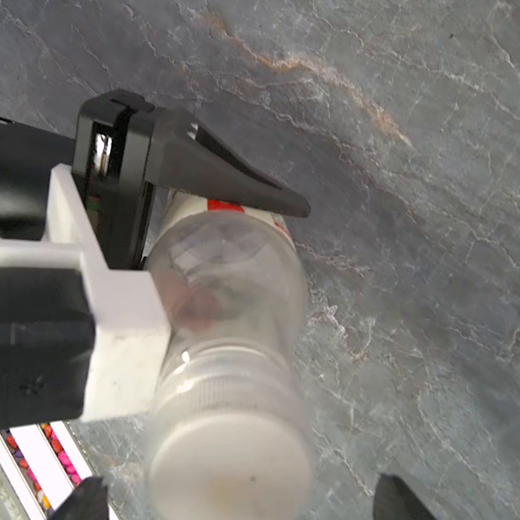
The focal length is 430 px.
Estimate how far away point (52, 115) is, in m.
0.325
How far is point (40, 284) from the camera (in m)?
0.113
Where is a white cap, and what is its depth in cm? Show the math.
Pixel: (239, 401)
Opposite edges: (152, 445), (310, 445)
Size in pixels = 310 - 152 = 158 px
Physical size ≈ 3.6 cm
Depth = focal length · physical size / size in pixels = 430 · 3.6 / 158 = 9.8 cm
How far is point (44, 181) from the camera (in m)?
0.172
